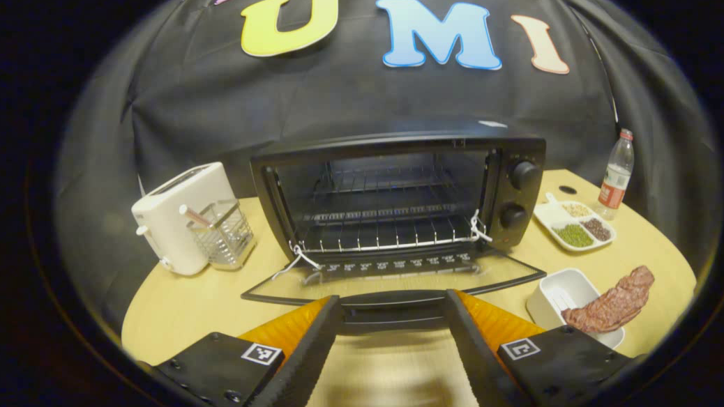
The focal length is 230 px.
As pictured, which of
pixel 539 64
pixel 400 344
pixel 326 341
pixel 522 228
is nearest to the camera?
pixel 326 341

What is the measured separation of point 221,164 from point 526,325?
563 millimetres

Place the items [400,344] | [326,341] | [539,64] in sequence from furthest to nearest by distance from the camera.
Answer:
[539,64] → [400,344] → [326,341]

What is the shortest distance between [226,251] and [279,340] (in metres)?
0.31

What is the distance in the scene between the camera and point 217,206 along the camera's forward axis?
37.7 centimetres

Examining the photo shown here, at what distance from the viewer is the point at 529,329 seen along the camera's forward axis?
0.221 feet

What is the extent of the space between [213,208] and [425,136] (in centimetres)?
40.8

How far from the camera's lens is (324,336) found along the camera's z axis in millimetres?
102

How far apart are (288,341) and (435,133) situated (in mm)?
228

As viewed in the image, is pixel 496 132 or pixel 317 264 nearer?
pixel 496 132

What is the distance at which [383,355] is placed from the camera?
0.18 metres

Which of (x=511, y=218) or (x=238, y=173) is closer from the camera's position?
(x=511, y=218)

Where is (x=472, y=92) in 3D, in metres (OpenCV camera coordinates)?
(0.286, -0.338, 0.472)

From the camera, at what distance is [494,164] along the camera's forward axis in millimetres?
208

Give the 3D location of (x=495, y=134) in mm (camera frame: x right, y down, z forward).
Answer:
(140, -83, 196)

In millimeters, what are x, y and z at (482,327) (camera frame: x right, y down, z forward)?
(57, 71, 82)

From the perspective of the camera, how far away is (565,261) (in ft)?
0.71

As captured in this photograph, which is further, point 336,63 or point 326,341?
point 336,63

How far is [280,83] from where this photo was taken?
1.551ft

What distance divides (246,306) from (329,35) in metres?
0.67

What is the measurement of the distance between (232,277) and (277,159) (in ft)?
0.85

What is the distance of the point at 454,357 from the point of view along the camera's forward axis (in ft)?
0.51

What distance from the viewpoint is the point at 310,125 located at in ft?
1.75
